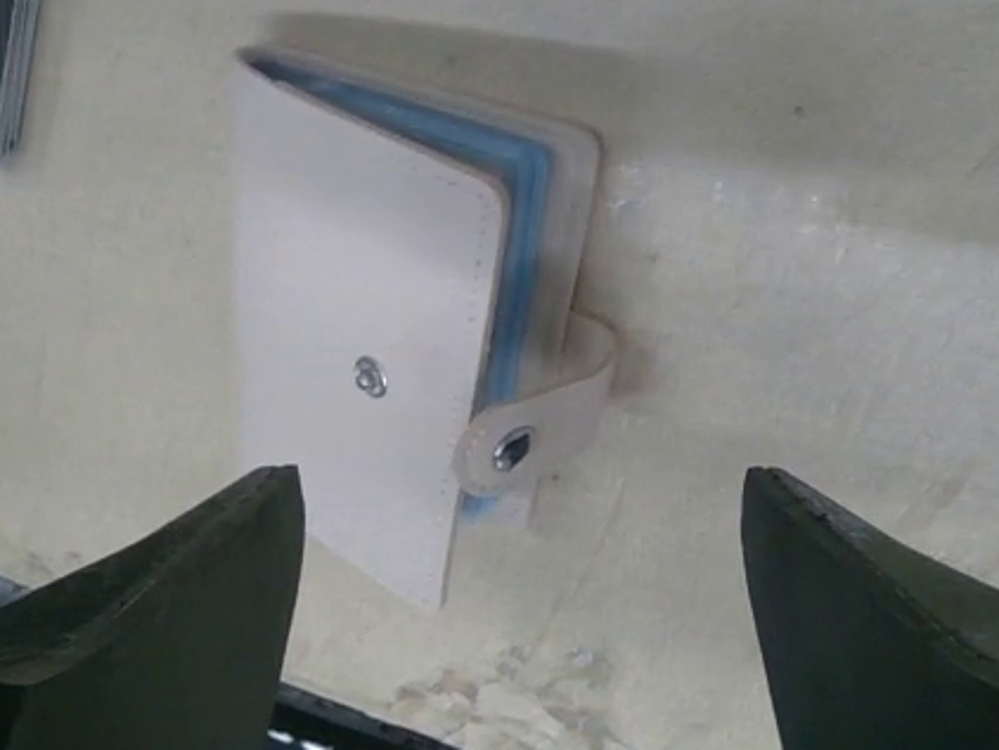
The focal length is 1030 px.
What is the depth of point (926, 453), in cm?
20.8
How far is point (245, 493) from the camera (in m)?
0.126
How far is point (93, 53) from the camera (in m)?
0.237
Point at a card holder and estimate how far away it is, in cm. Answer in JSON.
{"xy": [427, 365], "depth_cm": 20.1}
